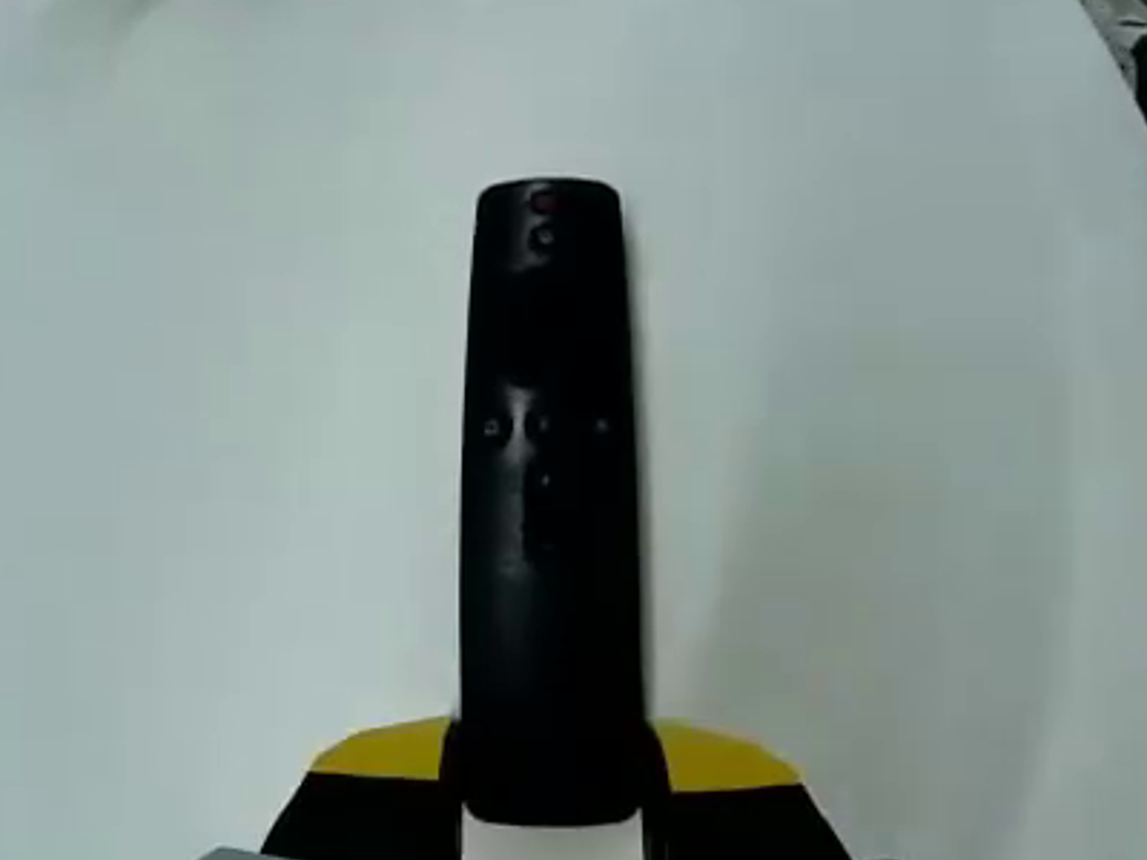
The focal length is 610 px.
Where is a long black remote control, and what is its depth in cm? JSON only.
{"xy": [551, 738], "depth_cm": 10.2}
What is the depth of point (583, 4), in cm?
19.0
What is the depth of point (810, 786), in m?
0.116
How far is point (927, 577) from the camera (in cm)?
12.9
